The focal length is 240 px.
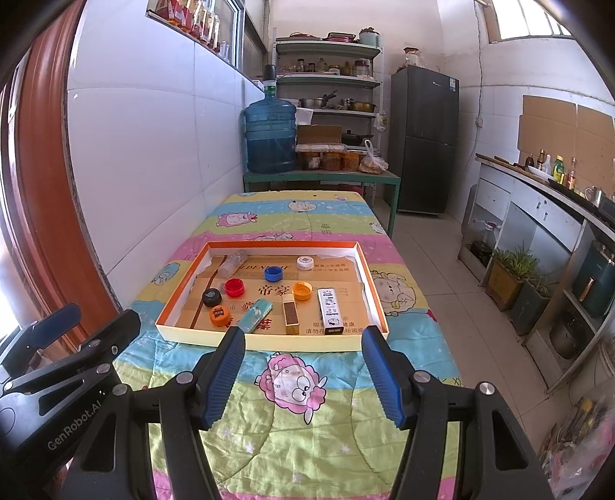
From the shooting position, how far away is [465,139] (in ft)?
5.458

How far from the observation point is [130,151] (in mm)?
300

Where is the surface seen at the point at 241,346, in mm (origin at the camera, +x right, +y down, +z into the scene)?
(-30, 37, 106)

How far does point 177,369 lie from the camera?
243 mm

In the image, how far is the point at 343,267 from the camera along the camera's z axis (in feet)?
1.400

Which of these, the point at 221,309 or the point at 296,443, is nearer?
the point at 296,443

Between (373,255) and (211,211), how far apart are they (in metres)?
0.537

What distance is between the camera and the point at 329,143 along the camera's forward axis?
1.152 meters

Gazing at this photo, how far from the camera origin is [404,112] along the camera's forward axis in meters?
1.607

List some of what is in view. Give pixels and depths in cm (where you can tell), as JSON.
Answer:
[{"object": "shallow orange-rimmed box lid", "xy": [371, 287], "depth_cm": 34.7}, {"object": "counter", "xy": [538, 199]}]

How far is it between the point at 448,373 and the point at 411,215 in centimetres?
216.7

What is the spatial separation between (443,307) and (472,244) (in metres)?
0.636

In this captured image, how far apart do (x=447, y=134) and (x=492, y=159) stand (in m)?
0.989

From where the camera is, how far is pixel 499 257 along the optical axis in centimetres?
100.2

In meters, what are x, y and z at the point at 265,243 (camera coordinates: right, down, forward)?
(-0.077, -0.049, 0.449)

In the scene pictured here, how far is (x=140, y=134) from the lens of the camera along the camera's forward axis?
313mm

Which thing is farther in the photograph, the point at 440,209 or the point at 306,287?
the point at 440,209

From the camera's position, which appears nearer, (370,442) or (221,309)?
(370,442)
